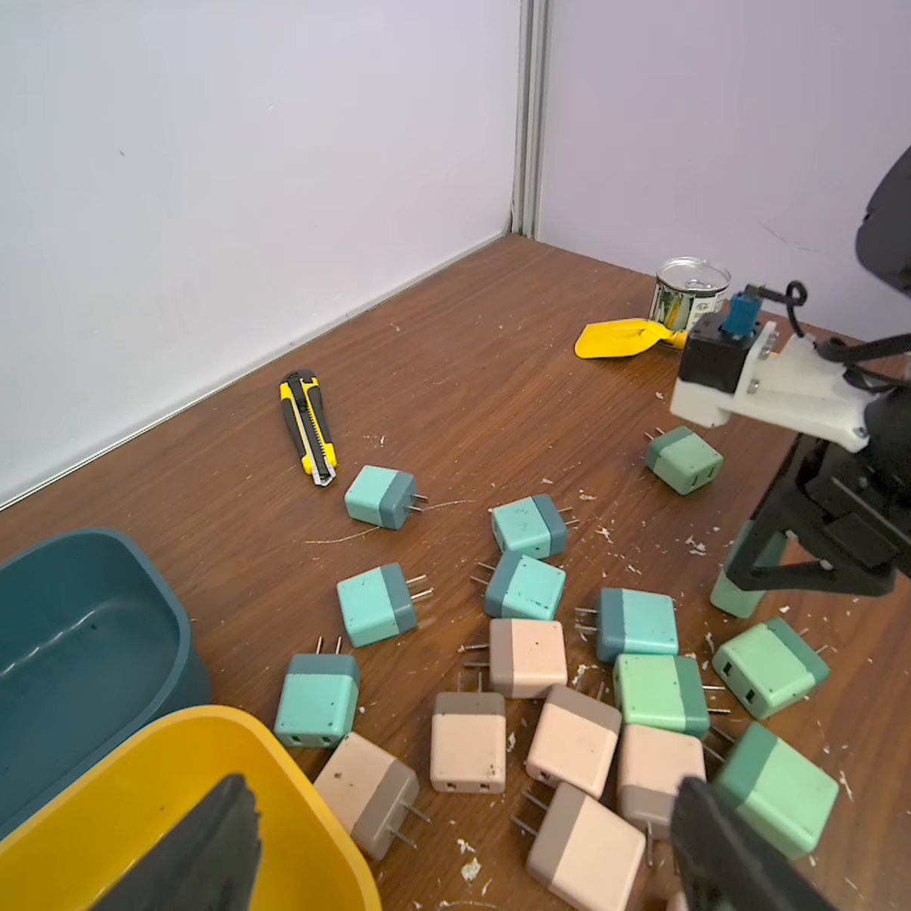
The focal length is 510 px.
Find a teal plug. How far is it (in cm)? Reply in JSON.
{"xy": [319, 688], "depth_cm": 29.8}
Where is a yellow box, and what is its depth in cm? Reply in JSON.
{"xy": [67, 855], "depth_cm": 23.8}
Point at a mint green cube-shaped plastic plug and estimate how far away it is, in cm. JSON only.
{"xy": [775, 789], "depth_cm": 25.4}
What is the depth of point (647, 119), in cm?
64.3
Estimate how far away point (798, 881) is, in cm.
6.8
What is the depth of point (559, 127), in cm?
72.4
